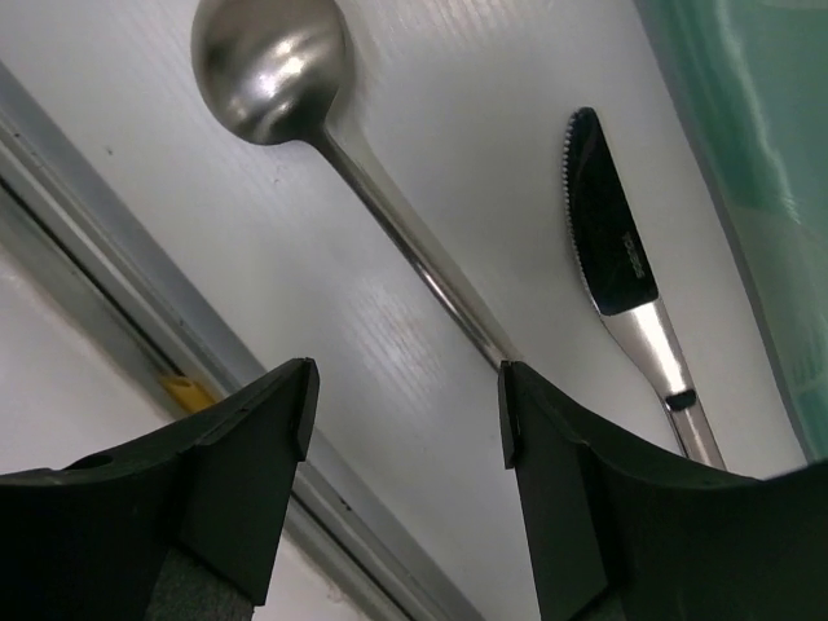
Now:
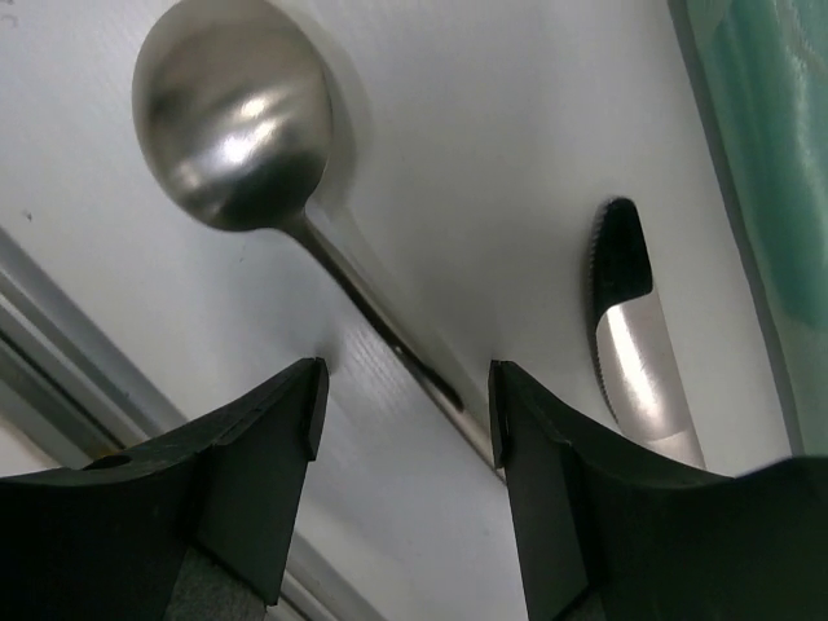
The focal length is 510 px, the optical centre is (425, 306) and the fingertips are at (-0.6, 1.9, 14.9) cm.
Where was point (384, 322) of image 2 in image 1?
[394, 227]
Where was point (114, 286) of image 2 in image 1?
[175, 210]
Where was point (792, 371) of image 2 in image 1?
[748, 255]
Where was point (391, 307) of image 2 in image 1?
[398, 212]
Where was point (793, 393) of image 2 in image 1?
[754, 281]
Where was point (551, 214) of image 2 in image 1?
[529, 124]
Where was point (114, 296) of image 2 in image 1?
[174, 220]
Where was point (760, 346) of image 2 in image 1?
[718, 231]
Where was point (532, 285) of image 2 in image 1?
[516, 189]
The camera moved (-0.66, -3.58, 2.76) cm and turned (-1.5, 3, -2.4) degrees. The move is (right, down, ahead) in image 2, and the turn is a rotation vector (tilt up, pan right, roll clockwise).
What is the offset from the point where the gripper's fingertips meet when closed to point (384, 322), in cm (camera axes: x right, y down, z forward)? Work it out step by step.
Match in image 1: (394, 227)
Lens distortion: small
With the camera's turn undone = (394, 227) rotated by (1.5, -3, 2.4) degrees = (371, 211)
Parallax in y = 211 − 322 = -111 px
Pixels from centre = 211 − 306 = -95 px
Depth = (focal length × move down − pixels from centre × move ahead) / parallax = (510 × (-3.58) − (-95) × 2.76) / (-111) = (-1825.8 − (-262.2)) / (-111) = -1563.6 / (-111) = 14.1 cm
Right of the camera = (x − centre x) × depth / focal length = (384 − 425) × 14.1 / 510 = -1.1 cm
Down from the camera = (y − centre y) × depth / focal length = (322 − 306) × 14.1 / 510 = 0.4 cm
Offset = (right, down, depth) − fingertips = (-1.1, 0.4, 14.1) − (-0.6, 1.9, 14.9) = (-0.5, -1.5, -0.8) cm
Between the fingers? maybe
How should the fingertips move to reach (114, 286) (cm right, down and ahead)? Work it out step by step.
Match in image 1: (175, 210)
Lens distortion: small
With the camera's turn undone = (175, 210) rotated by (1.5, -3, 2.4) degrees = (144, 182)
Parallax in y = 182 − 286 = -104 px
Pixels from centre = 182 − 306 = -124 px
Depth = (focal length × move down − pixels from centre × move ahead) / parallax = (510 × (-3.58) − (-124) × 2.76) / (-104) = (-1825.8 − (-342.24)) / (-104) = -1483.56 / (-104) = 14.3 cm
Right of the camera = (x − centre x) × depth / focal length = (114 − 425) × 14.3 / 510 = -8.7 cm
Down from the camera = (y − centre y) × depth / focal length = (286 − 306) × 14.3 / 510 = -0.6 cm
Offset = (right, down, depth) − fingertips = (-8.7, -0.6, 14.3) − (-0.6, 1.9, 14.9) = (-8.1, -2.5, -0.6) cm
Between the fingers? no
